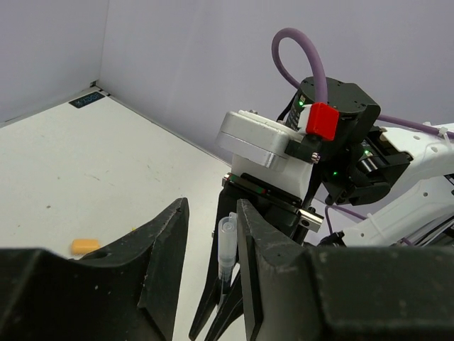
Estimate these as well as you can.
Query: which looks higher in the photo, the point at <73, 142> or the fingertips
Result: The point at <73, 142> is higher in the photo.
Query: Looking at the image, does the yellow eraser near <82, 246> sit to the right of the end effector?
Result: no
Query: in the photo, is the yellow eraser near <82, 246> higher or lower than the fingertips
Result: The yellow eraser near <82, 246> is lower in the photo.
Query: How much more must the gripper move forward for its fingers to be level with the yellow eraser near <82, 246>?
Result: About 11 cm, forward only.
